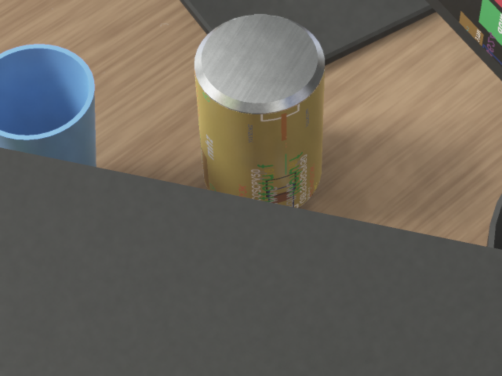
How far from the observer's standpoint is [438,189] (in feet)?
2.88

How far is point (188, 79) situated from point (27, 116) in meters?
0.13

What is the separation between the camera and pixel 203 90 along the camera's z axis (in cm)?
79.2

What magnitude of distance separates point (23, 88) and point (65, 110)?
1.18 inches

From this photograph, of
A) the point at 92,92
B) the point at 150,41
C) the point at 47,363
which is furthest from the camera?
the point at 150,41

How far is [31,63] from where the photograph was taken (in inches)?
32.22

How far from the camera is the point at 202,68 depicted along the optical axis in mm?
796

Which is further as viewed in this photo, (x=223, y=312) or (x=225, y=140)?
(x=225, y=140)

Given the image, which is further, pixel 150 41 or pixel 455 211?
pixel 150 41

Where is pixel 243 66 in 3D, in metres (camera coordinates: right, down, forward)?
(-0.004, -0.069, 0.796)

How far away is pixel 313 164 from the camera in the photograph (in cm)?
84.7

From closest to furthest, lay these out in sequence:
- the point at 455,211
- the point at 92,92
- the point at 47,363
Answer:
1. the point at 47,363
2. the point at 92,92
3. the point at 455,211

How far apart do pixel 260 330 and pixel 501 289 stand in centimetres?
8.3

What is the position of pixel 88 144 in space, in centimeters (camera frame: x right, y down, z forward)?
(-9.3, -2.5, 80.9)

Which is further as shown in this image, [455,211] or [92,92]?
[455,211]

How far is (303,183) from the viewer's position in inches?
33.51

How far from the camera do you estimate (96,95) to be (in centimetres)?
92.8

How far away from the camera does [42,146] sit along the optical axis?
77.9 cm

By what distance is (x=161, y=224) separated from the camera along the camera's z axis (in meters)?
0.50

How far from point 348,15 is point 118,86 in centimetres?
16.2

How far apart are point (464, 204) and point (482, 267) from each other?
391 millimetres

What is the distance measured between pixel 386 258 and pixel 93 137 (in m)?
0.36

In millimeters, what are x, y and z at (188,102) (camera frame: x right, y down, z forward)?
(-41, -56, 924)
